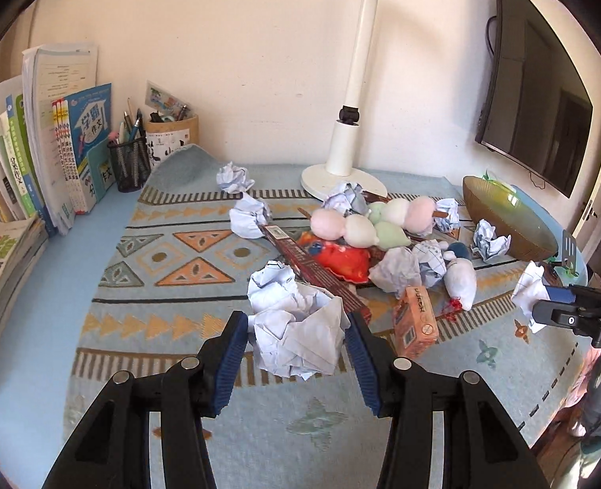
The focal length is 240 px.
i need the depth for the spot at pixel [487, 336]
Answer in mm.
Looks like 211 millimetres.

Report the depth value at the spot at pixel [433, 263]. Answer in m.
0.233 metres or so.

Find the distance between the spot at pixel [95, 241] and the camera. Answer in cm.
The spot at pixel [95, 241] sits about 25.6 centimetres away.

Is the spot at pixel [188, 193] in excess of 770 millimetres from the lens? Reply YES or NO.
NO

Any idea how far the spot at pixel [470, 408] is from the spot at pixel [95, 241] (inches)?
I get 16.0 inches.

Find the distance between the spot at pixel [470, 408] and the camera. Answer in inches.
The spot at pixel [470, 408] sits about 1.9 inches away.

